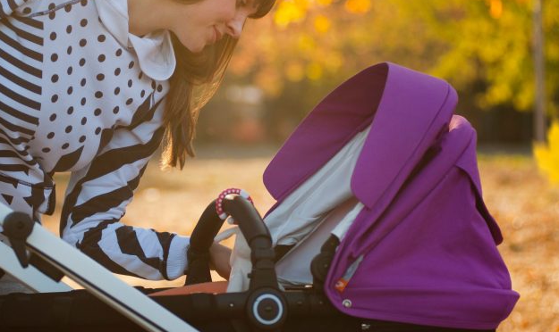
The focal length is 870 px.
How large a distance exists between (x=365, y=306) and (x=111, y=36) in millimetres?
911

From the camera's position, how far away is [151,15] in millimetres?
2185

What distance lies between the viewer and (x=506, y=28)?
53.8 feet

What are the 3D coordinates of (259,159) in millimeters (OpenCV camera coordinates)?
(-453, -154, 19902)

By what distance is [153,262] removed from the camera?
222 cm

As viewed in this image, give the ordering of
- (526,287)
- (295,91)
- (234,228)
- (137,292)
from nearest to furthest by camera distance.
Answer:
1. (137,292)
2. (234,228)
3. (526,287)
4. (295,91)

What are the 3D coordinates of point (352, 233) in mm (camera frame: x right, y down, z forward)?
(151, 140, 1823)

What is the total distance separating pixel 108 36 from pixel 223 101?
2458cm

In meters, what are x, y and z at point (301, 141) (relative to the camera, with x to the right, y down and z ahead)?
(0.06, -0.06, 2.20)

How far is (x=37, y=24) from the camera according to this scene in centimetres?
202

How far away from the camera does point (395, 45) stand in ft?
72.4

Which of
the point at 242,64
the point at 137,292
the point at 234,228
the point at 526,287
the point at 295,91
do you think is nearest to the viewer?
the point at 137,292

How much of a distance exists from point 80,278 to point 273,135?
2718 cm

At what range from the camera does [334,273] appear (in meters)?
1.78

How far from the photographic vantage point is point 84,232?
2211 mm

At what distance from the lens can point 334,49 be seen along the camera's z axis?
73.6 ft

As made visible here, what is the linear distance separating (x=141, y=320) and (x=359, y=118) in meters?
0.81

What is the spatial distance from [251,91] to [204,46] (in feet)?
91.0

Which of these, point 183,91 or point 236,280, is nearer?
point 236,280

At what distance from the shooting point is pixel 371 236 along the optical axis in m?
1.84

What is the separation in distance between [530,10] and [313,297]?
47.4ft

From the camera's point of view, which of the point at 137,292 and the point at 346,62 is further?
the point at 346,62
